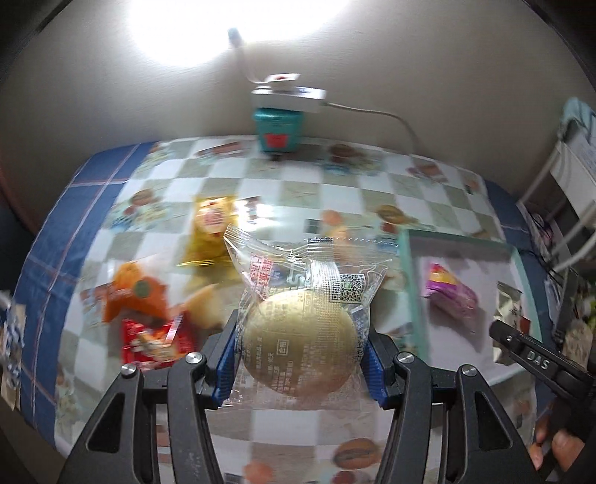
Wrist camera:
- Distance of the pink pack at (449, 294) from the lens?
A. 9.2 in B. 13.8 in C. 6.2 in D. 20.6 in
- A.
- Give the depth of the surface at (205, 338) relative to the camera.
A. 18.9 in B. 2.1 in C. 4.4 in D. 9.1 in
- D.
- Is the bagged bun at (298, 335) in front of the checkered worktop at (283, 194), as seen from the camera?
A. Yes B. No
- A.
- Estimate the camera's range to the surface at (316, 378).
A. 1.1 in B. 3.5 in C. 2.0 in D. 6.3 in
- B.
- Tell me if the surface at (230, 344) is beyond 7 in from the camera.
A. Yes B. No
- B.
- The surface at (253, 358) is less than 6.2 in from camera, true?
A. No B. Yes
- B.
